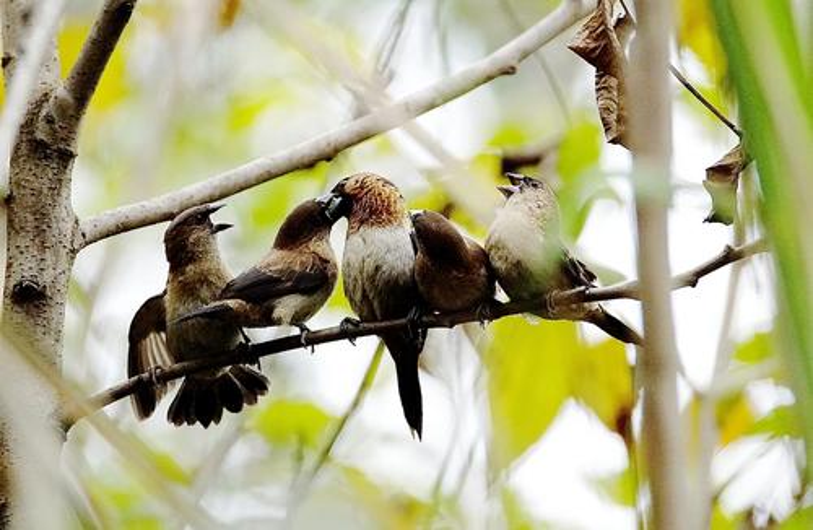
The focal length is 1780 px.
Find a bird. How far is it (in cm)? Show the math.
Pixel: (381, 273)
Edges: (358, 173), (420, 436)
Apparent size = sqrt((420 - 358)^2 + (436 - 173)^2) = 270 px
Real size ≈ 11.0 cm
Depth = focal length * real size / apparent size = 1780 * 11.0 / 270 = 72.5 cm
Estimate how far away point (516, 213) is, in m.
0.65
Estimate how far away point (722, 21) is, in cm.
31.4
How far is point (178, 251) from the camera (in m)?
0.76
